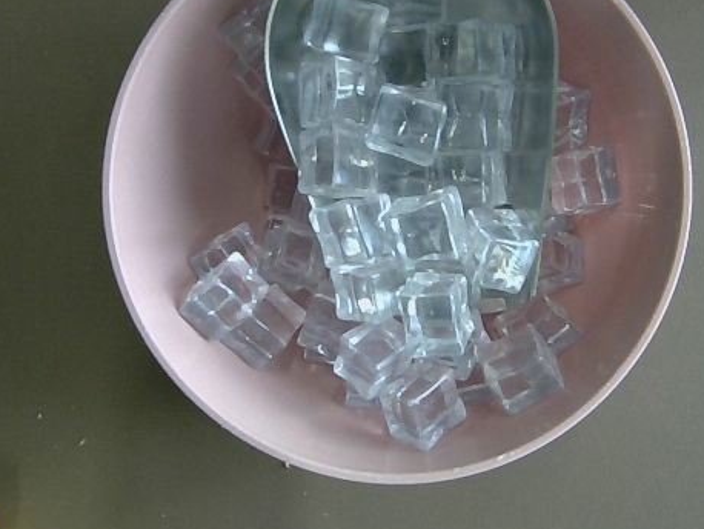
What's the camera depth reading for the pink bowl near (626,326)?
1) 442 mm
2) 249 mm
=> 2) 249 mm
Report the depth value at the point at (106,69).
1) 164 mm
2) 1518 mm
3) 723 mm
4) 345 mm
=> 4) 345 mm
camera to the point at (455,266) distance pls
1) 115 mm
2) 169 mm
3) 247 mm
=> 3) 247 mm
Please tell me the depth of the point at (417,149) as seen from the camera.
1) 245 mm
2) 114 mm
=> 1) 245 mm
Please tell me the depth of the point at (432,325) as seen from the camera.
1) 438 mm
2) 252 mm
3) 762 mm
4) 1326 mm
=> 2) 252 mm
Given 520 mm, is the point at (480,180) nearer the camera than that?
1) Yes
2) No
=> 1) Yes
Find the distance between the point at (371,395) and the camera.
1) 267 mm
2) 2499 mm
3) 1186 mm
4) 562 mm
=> 1) 267 mm
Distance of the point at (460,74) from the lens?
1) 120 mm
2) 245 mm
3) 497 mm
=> 2) 245 mm
